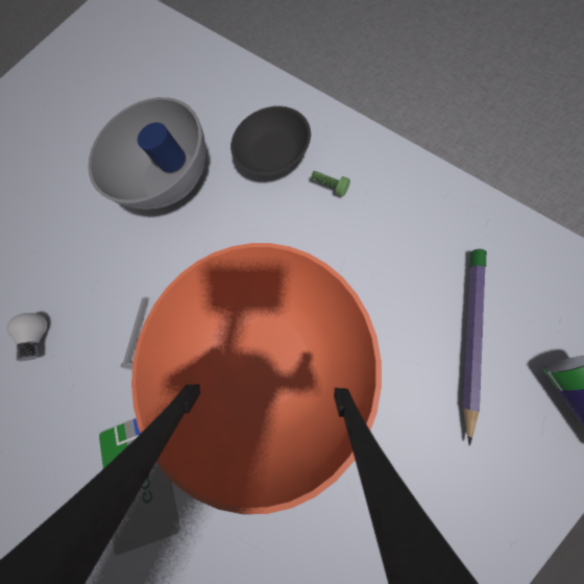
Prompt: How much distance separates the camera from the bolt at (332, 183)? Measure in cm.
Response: 22.0 centimetres.

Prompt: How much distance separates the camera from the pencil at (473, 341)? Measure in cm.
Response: 17.3 centimetres.

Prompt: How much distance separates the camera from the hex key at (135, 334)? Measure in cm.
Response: 22.2 centimetres.

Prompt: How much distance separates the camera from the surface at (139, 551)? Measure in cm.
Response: 18.5 centimetres.

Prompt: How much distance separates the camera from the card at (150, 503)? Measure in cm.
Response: 19.1 centimetres.

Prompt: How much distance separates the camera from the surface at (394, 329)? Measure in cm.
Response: 19.3 centimetres.

